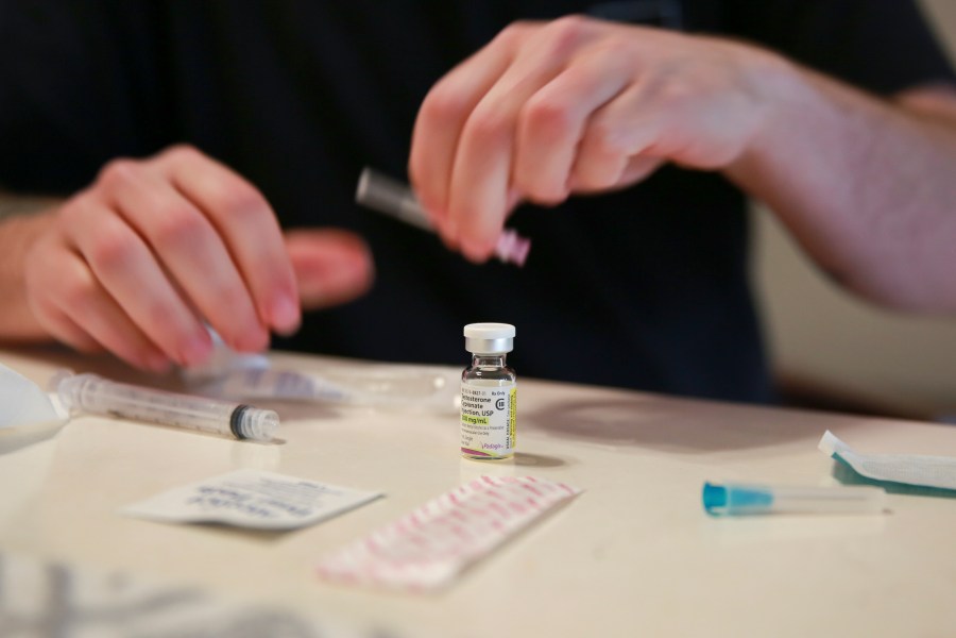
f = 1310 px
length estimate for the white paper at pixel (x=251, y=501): 3 inches
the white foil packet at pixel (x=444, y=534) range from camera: 13 inches
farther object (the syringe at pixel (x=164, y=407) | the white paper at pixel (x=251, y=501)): the syringe
